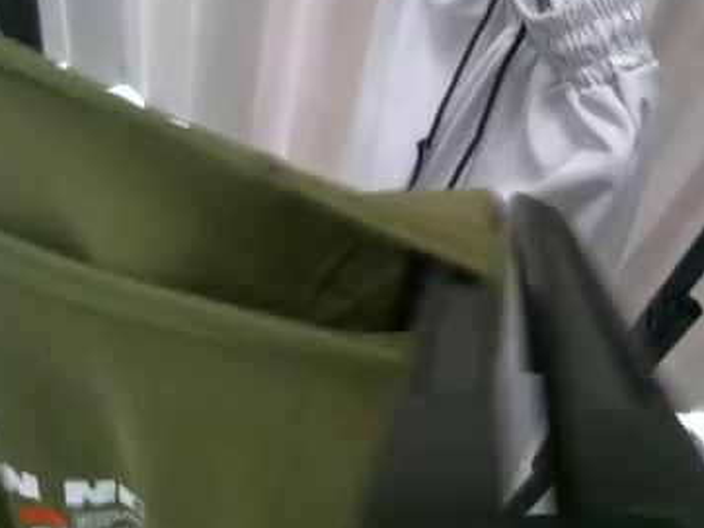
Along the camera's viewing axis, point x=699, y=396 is 127 cm out.
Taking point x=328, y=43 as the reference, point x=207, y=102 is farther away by 24 cm.
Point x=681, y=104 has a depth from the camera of 97 cm.
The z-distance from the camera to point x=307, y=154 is 146 cm.
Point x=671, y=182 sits 105 cm from the camera.
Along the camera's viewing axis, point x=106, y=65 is 163 cm out.
